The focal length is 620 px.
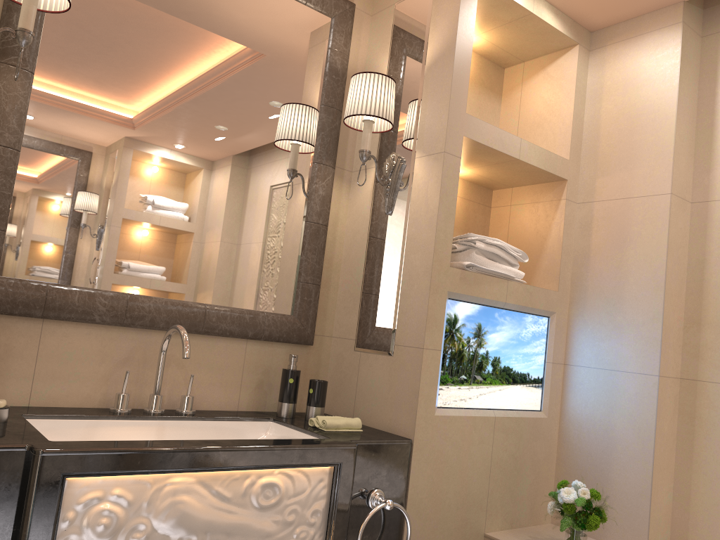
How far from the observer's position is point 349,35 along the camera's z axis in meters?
2.36

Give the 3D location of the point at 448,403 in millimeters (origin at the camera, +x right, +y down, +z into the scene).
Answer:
(291, 441, 2054)

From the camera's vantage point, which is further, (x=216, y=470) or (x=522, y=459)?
(x=522, y=459)

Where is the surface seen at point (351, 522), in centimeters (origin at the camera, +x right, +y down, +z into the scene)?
(-2, 72, 177)

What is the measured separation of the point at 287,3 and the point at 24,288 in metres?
1.31

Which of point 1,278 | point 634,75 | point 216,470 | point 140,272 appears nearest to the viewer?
point 216,470

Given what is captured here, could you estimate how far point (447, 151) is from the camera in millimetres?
2036

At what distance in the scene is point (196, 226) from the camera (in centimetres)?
200

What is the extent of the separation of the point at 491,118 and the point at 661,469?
1.55 m

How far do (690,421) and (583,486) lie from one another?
485 mm

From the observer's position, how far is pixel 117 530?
4.45ft

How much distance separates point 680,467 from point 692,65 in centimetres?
145

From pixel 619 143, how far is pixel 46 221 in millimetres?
2006

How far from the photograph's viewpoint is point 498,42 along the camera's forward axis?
2.58 metres

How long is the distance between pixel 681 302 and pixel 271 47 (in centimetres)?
172

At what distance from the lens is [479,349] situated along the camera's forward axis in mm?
2151

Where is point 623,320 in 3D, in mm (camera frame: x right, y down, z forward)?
(955, 185, 2261)

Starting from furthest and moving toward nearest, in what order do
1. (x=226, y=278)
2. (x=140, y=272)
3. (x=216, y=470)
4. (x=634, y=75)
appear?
(x=634, y=75)
(x=226, y=278)
(x=140, y=272)
(x=216, y=470)

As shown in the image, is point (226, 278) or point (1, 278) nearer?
point (1, 278)

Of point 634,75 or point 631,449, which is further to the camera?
point 634,75

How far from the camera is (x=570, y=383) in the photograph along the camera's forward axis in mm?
2387

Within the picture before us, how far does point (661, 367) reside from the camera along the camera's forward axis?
2.14 meters

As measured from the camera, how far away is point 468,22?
6.91 feet
